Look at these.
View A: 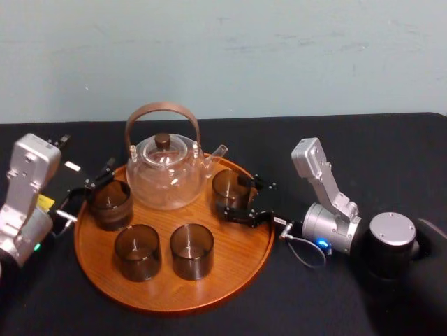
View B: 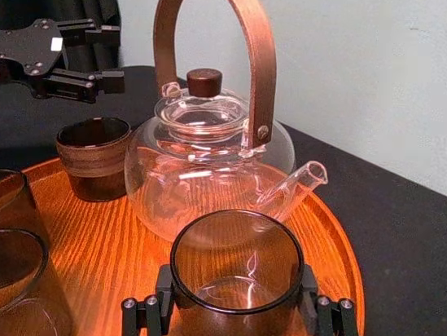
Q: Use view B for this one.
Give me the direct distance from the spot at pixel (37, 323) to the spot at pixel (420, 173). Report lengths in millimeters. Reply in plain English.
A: The distance from the spot at pixel (37, 323) to the spot at pixel (420, 173) is 356 mm.
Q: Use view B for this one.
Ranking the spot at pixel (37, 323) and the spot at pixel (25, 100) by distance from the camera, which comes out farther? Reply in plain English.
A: Of the two, the spot at pixel (37, 323) and the spot at pixel (25, 100), the farther is the spot at pixel (25, 100).
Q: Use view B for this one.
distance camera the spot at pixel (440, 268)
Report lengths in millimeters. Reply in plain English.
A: Along the camera's viewing axis, the spot at pixel (440, 268) is 232 mm out.
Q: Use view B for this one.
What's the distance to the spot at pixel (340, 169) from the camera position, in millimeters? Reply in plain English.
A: The picture puts the spot at pixel (340, 169) at a depth of 358 mm.
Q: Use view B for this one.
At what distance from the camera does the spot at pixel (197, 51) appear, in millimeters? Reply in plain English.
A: The depth of the spot at pixel (197, 51) is 616 mm.
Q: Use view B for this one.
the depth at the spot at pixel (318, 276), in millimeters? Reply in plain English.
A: The spot at pixel (318, 276) sits 222 mm from the camera.
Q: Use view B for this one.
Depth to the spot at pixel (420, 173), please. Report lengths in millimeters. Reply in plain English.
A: The camera sees the spot at pixel (420, 173) at a depth of 335 mm.
